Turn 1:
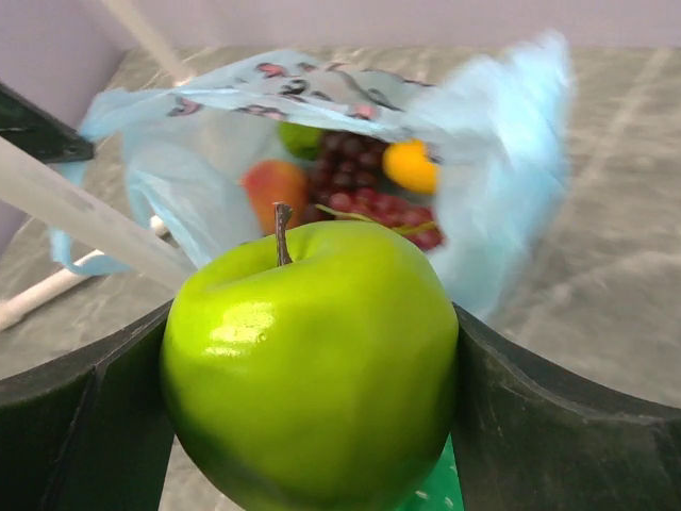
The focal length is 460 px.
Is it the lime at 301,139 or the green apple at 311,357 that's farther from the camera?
The lime is more distant.
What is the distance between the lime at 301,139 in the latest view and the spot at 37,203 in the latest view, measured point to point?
About 0.287 meters.
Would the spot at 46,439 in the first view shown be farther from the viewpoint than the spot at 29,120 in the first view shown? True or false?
false
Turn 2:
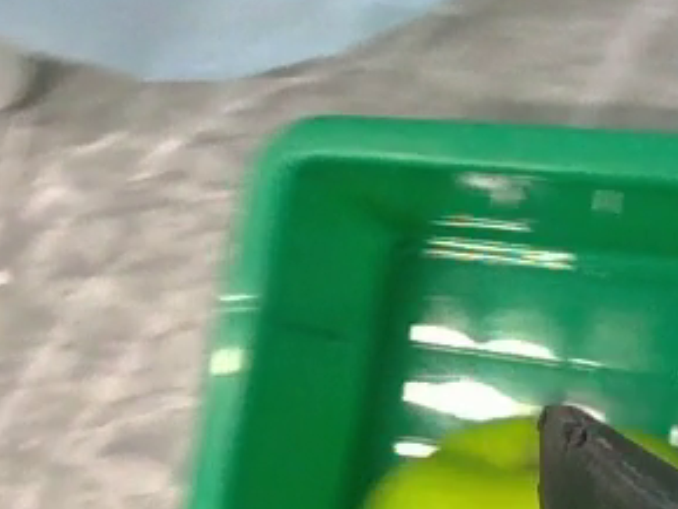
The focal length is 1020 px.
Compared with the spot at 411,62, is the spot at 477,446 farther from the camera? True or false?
false
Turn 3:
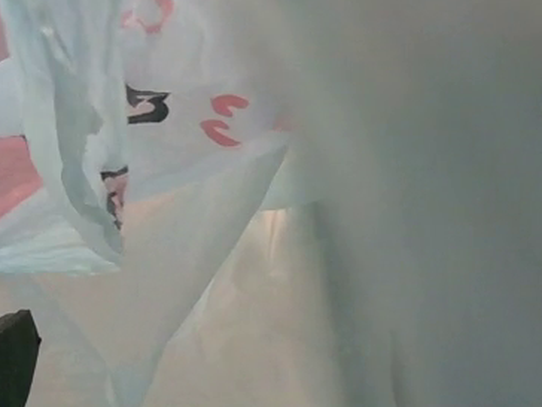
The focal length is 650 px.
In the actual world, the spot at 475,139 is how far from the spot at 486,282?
Approximately 0.065 meters.
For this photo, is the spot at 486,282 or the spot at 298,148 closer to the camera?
The spot at 486,282 is the nearer one.
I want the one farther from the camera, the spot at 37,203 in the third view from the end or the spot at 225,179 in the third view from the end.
Probably the spot at 225,179 in the third view from the end.
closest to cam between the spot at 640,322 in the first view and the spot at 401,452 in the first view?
The spot at 401,452 in the first view is nearer the lens.
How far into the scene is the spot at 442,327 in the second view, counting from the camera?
Estimated at 0.287 meters.
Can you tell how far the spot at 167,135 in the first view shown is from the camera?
I'd estimate 0.363 meters.
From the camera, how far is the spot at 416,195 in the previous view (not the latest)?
Somewhere near 0.261 meters.
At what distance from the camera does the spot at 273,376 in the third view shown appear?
Estimated at 0.318 meters.
